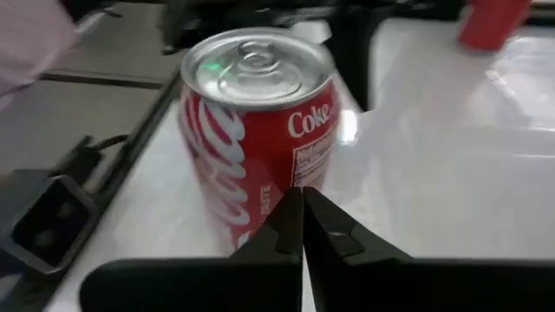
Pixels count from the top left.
Measured at the fingertips, my distance to the silver-and-red can at (258, 115) is 4 cm.
